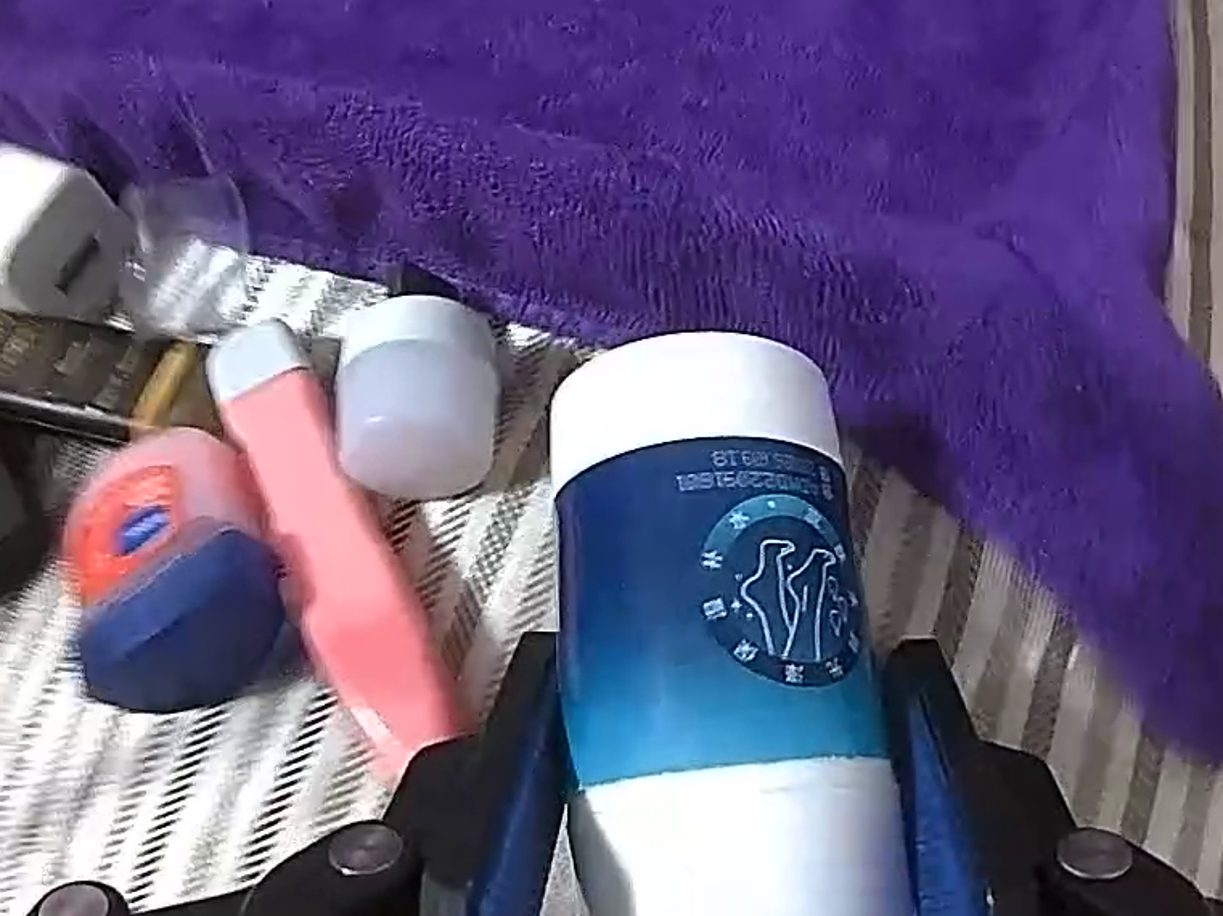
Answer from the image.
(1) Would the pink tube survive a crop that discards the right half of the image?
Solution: Yes.
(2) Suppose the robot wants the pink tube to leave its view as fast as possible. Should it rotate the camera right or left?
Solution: Right.
